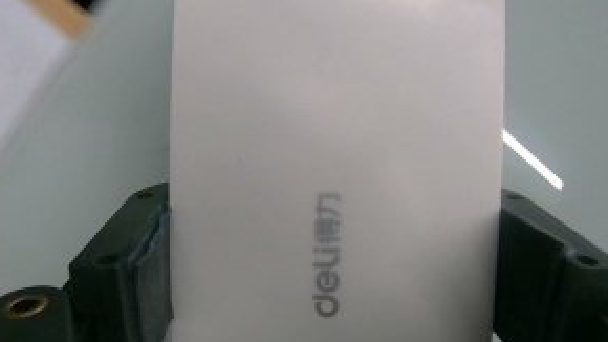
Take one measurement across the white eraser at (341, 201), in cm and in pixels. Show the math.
Actual size ≈ 6.2 cm
Endpoints: (172, 201), (497, 201)
Size in pixels = 497 - 172 = 325 px
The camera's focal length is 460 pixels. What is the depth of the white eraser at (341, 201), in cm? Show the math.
Distance = focal length × actual size / size in pixels = 460 × 6.2 / 325 = 8.8 cm
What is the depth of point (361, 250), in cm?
8.7
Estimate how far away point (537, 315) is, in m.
0.078
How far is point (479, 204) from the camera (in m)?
0.087
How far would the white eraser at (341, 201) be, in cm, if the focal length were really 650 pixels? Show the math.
Distance = focal length × actual size / size in pixels = 650 × 6.2 / 325 = 12.4 cm
